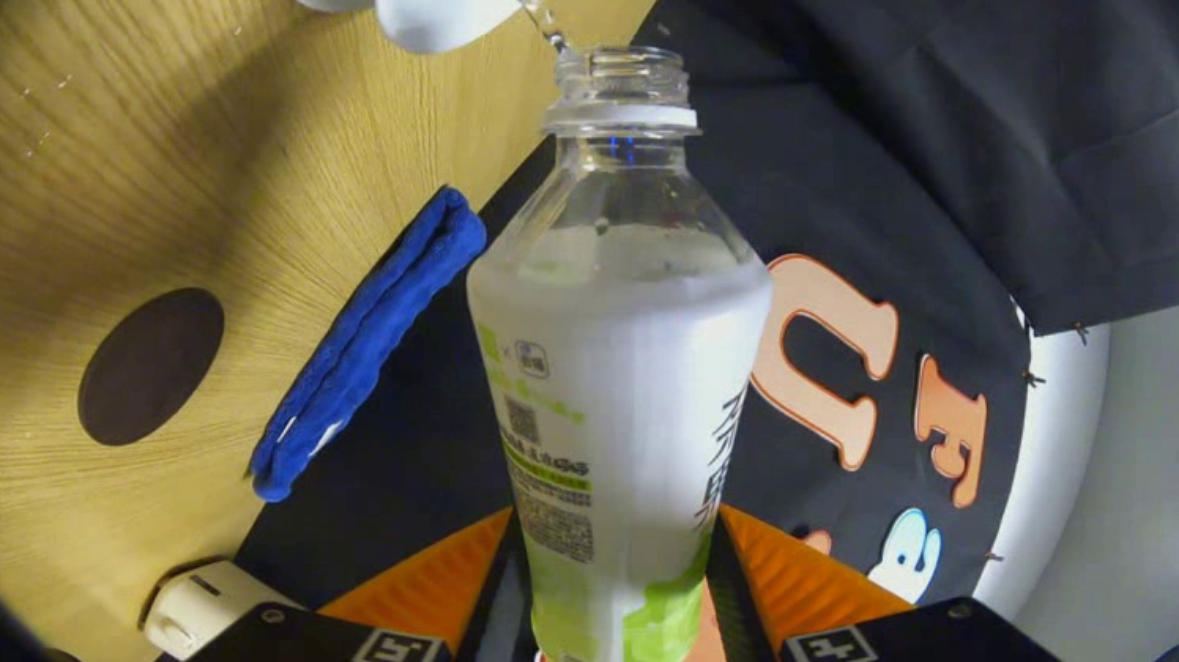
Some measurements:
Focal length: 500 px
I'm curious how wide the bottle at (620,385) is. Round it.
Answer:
Approx. 5 cm.
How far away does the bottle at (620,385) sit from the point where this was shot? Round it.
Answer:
Approx. 8 cm.
